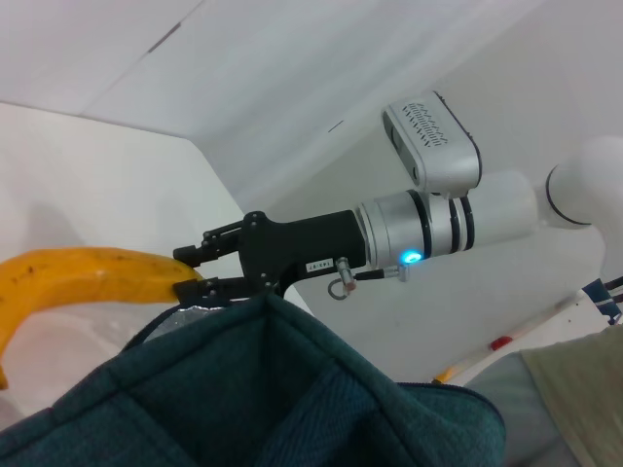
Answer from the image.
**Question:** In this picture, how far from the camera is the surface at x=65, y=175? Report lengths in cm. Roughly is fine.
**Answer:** 54

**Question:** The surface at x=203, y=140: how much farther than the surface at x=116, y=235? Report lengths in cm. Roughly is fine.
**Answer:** 34

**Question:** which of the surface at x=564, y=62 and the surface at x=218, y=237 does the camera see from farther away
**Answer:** surface at x=564, y=62

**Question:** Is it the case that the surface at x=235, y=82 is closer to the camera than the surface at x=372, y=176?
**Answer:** Yes

